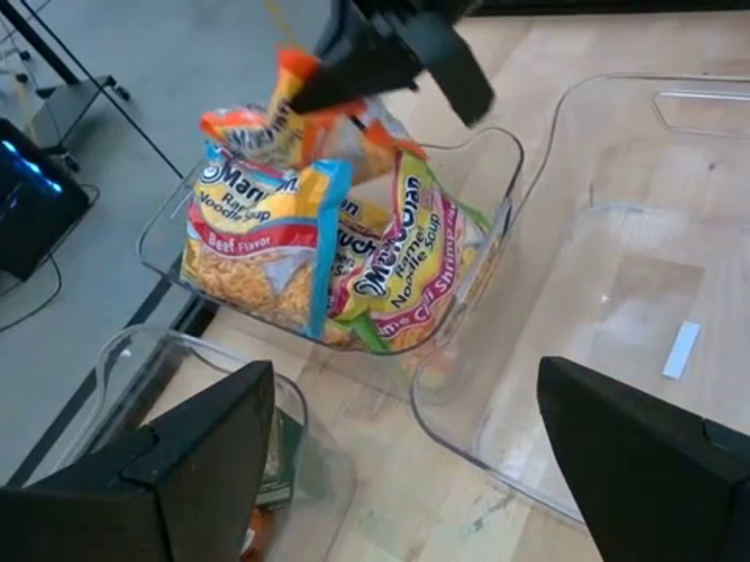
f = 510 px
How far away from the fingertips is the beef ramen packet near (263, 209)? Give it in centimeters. 25.0cm
